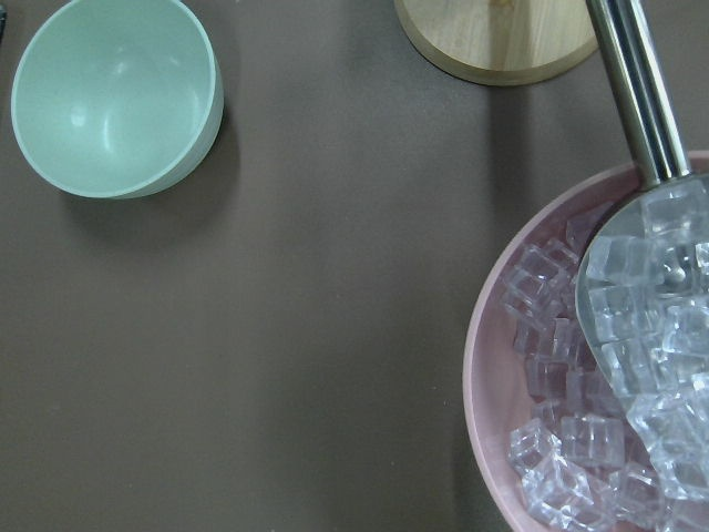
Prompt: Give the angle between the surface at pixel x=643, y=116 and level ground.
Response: 24 degrees

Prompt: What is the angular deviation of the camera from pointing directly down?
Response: 10 degrees

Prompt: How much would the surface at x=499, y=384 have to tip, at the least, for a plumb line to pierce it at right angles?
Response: 66 degrees

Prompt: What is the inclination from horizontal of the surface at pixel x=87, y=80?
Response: 54 degrees

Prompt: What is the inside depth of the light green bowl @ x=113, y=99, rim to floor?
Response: 2.0 in

